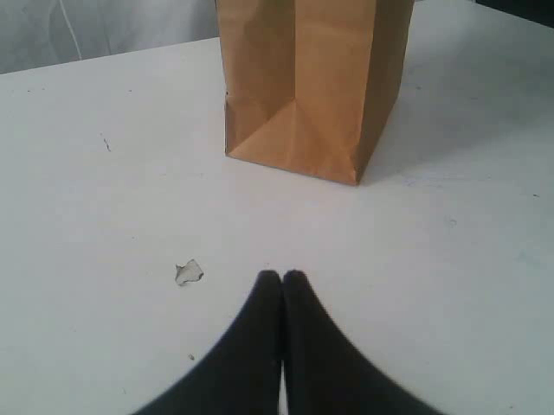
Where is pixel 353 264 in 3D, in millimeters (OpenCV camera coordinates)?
(59, 57, 322)

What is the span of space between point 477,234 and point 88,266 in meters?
0.303

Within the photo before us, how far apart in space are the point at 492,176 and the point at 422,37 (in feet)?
1.103

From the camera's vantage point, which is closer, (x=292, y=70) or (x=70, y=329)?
(x=70, y=329)

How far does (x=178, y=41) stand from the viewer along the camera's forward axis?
75.4 cm

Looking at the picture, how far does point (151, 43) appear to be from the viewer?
0.736 metres

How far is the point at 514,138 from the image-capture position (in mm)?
443

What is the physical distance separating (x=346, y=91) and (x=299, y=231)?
0.393 feet

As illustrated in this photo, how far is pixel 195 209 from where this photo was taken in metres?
0.370

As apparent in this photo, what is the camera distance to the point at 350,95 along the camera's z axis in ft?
1.126

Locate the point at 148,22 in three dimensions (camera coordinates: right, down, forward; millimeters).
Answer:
(-212, -277, 716)

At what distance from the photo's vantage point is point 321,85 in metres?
0.351

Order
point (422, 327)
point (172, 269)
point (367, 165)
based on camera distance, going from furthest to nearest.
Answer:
1. point (367, 165)
2. point (172, 269)
3. point (422, 327)

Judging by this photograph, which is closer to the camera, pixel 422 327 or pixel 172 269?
pixel 422 327

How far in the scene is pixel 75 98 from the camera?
52.2 cm

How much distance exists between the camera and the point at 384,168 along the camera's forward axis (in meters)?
0.412

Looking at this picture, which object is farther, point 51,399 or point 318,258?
point 318,258

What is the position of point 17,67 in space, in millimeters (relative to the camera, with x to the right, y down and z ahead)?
(-402, -189, 671)

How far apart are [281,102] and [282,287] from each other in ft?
0.982

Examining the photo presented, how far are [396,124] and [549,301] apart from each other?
237 millimetres

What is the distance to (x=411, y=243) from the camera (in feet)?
1.106

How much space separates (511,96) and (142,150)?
0.428 metres

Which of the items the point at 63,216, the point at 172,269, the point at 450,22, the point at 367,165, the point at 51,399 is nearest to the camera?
the point at 51,399
